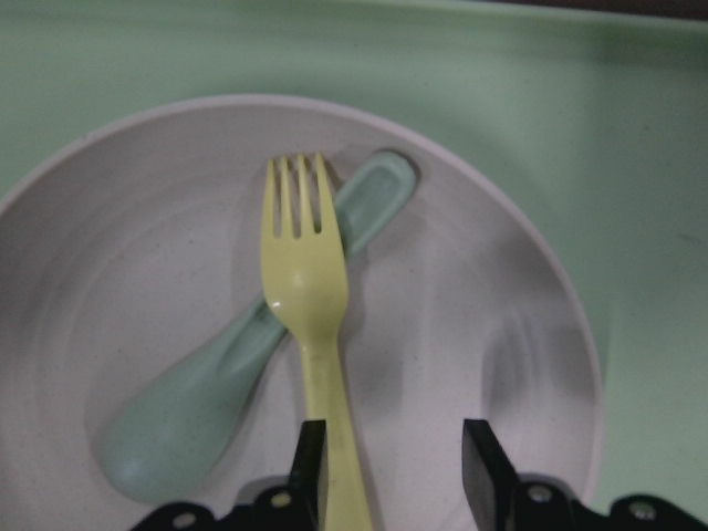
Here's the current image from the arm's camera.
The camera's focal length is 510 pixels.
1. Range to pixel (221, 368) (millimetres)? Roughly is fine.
In camera coordinates, pixel (221, 368) has a depth of 169 mm.
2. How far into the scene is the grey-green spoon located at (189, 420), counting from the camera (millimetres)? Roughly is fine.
The range from the camera to the grey-green spoon located at (189, 420) is 172 mm.
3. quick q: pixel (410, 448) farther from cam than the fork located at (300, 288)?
yes
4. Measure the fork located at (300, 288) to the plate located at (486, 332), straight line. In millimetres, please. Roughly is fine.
The distance separating the fork located at (300, 288) and the plate located at (486, 332) is roughly 64 mm.
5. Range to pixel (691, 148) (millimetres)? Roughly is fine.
The range from the camera to pixel (691, 148) is 162 mm.
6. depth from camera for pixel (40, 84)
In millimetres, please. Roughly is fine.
From where the picture was taken, pixel (40, 84) is about 157 mm away.
